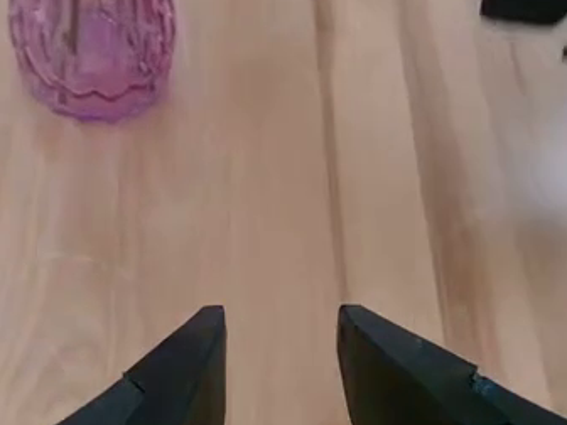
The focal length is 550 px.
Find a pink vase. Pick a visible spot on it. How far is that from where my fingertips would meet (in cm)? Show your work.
Where the fingertips would meet: at (281, 339), depth ≈ 11.0 cm
Pink vase: at (93, 0), depth ≈ 19.6 cm
Forward = object depth - fingertip depth = 19.6 - 11.0 = 8.6 cm
Right of the fingertips ≈ -6.0 cm
Down from the fingertips ≈ -10.7 cm
Straight-line distance = sqrt(forward^2 + right^2 + down^2) = sqrt(8.6^2 + (-6.0)^2 + (-10.7)^2) = 15.0 cm
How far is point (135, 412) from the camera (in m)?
0.065
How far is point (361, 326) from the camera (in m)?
0.094
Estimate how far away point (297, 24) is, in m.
0.292
